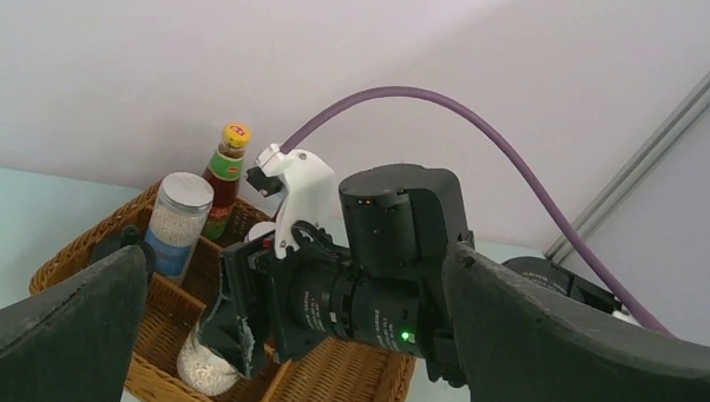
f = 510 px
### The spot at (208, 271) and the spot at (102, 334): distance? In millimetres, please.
548 mm

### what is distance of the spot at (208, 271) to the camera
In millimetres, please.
637 mm

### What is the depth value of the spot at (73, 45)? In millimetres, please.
577 mm

